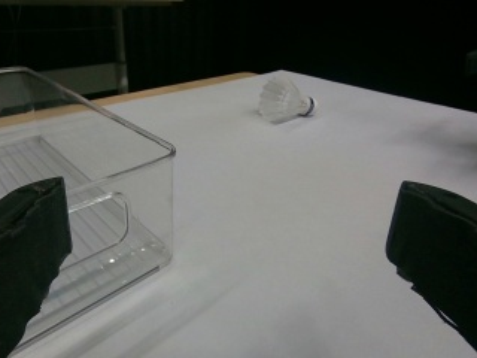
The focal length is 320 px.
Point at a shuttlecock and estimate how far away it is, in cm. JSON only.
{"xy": [285, 105], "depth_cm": 42.6}
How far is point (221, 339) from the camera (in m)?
0.17
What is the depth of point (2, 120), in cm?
34.7
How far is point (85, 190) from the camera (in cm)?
14.3
